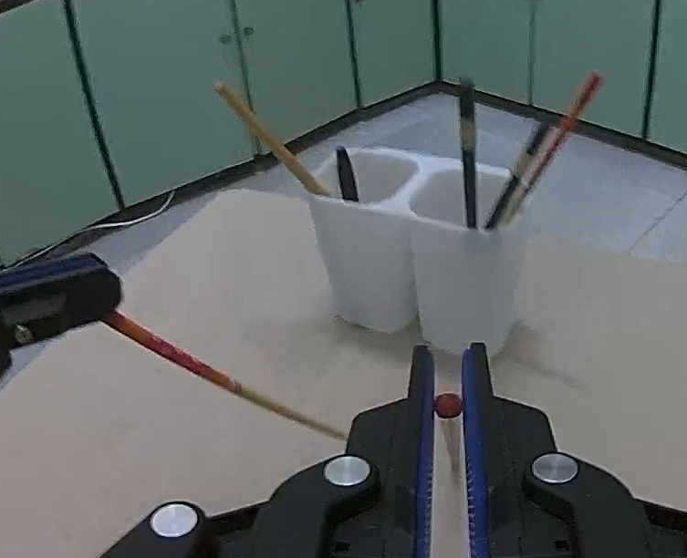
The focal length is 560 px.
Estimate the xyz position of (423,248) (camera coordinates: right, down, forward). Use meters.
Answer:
(0.051, -0.019, 0.356)

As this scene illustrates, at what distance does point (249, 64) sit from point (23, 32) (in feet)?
2.381

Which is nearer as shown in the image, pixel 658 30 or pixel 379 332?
pixel 379 332

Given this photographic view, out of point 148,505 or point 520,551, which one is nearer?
point 520,551

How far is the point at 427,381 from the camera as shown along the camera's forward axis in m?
0.109

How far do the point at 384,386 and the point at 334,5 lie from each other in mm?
1690

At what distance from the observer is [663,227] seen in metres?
1.306

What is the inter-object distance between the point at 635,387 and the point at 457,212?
0.179 meters

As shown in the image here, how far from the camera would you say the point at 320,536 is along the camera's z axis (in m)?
0.072

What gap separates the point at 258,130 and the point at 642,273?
0.343m

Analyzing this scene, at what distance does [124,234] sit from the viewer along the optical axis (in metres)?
1.643

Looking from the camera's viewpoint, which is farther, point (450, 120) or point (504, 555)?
point (450, 120)

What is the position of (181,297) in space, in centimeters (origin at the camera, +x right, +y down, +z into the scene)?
(-15.2, 2.0, 51.0)

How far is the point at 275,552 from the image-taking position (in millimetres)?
69

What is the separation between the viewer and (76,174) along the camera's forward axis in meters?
1.512

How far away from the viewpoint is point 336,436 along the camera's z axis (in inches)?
14.07

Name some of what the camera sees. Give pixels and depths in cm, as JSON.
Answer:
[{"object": "desk", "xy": [628, 326], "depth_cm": 39.7}]

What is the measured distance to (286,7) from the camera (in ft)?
5.396
